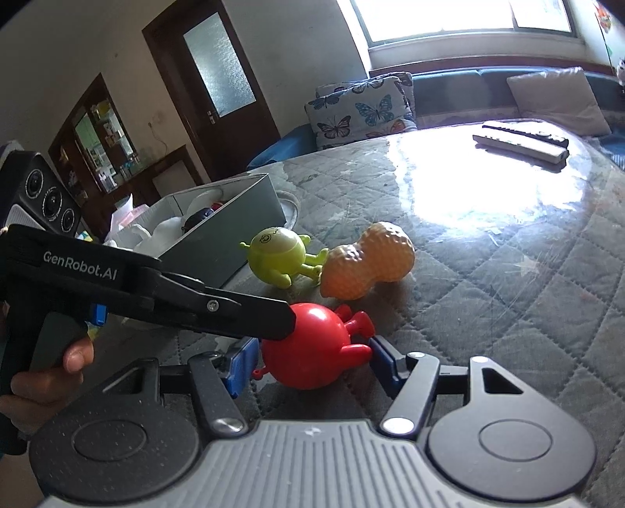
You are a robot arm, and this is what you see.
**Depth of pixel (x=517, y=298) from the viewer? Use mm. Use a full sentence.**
In camera coordinates, pixel (x=517, y=298) has a depth of 157 mm.

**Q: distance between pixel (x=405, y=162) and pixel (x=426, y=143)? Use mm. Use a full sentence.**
Pixel (x=405, y=162) and pixel (x=426, y=143) sit about 93 mm from each other.

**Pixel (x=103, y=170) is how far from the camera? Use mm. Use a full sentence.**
The camera is separated from pixel (x=103, y=170) by 3460 mm.

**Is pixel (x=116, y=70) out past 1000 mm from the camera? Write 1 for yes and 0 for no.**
1

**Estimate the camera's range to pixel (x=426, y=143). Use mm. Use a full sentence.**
In this image, the depth of pixel (x=426, y=143) is roughly 437 mm.

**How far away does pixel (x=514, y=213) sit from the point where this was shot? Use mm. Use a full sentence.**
The z-distance from the camera to pixel (x=514, y=213) is 221 mm.

